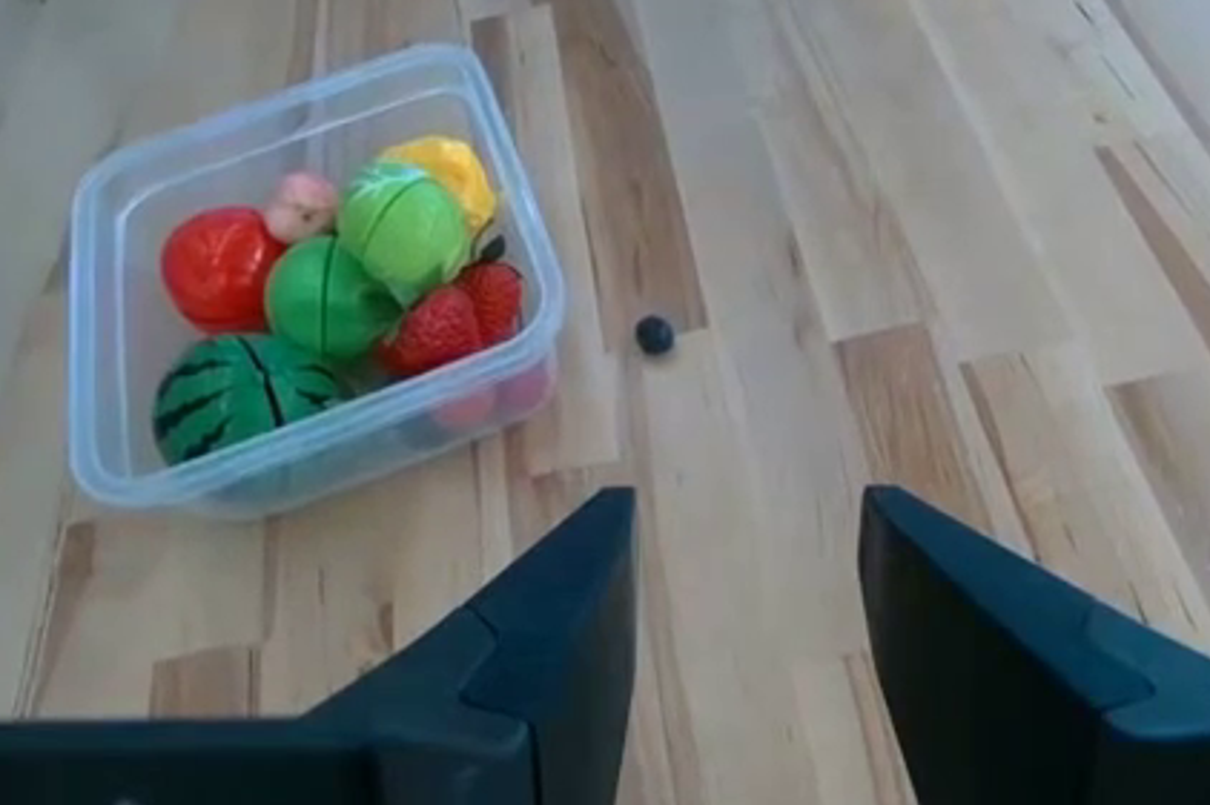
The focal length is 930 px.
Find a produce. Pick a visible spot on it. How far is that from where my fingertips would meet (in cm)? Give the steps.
Where the fingertips would meet: at (760, 528), depth ≈ 10.9 cm
Produce: at (336, 282), depth ≈ 35.4 cm
Ahead = object depth - fingertip depth = 35.4 - 10.9 = 24.5 cm
Right of the fingertips ≈ -13.7 cm
Down from the fingertips ≈ -5.2 cm
Distance = sqrt(ahead^2 + right^2 + down^2) = sqrt(24.5^2 + (-13.7)^2 + (-5.2)^2) = 28.5 cm
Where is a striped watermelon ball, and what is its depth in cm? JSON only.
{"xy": [230, 393], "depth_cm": 31.6}
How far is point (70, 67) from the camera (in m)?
0.543
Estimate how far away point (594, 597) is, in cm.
7.7
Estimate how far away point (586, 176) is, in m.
0.440
